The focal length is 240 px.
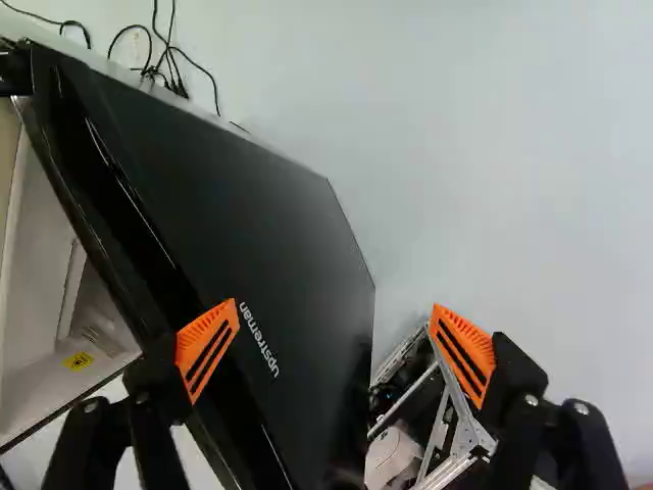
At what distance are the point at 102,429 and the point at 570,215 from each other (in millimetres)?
1120

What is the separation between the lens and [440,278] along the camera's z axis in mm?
901

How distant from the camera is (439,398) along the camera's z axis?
0.637 m

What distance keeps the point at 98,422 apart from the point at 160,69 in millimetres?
1308

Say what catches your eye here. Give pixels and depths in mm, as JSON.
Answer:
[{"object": "floor", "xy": [491, 153], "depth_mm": 790}]

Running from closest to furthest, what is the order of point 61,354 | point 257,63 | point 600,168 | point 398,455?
point 61,354
point 398,455
point 600,168
point 257,63

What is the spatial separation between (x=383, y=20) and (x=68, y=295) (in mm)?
1064

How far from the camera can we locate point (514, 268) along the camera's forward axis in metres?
0.849

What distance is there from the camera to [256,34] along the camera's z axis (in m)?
0.844

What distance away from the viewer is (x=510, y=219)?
0.820m

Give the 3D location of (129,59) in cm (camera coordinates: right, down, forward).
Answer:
(-84.5, -80.1, 95.4)

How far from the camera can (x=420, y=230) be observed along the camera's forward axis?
0.880m

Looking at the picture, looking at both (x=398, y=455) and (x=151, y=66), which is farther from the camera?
(x=151, y=66)

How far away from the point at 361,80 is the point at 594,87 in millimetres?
703

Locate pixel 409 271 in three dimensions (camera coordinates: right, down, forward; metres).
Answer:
(0.275, 0.056, 0.916)

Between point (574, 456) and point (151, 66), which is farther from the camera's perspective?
point (151, 66)

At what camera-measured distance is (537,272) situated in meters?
0.838

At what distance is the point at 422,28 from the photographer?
750 millimetres
